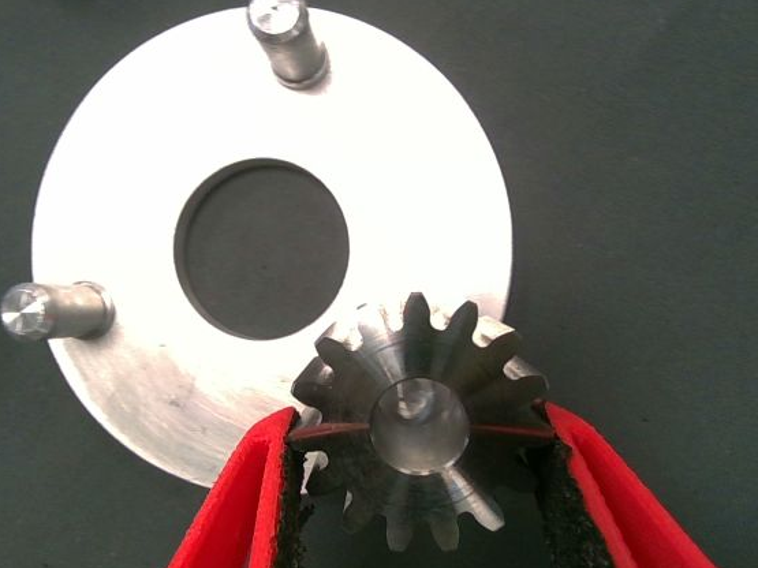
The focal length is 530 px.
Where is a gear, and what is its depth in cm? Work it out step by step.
Pixel: (448, 434)
Edges: (326, 456), (544, 379)
Size in pixels = √((544 - 326)² + (456 - 379)²) = 231 px
True size ≈ 3.6 cm
Distance from the camera = focal length · true size / size in pixels = 530 · 3.6 / 231 = 8.3 cm
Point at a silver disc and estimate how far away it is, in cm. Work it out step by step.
Pixel: (193, 104)
Edges: (114, 300), (462, 98)
Size in pixels = √((462 - 114)² + (300 - 98)²) = 402 px
True size ≈ 11.0 cm
Distance from the camera = focal length · true size / size in pixels = 530 · 11.0 / 402 = 14.5 cm
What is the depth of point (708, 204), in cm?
14.0
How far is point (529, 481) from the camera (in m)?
0.08
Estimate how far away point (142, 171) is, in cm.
14.7
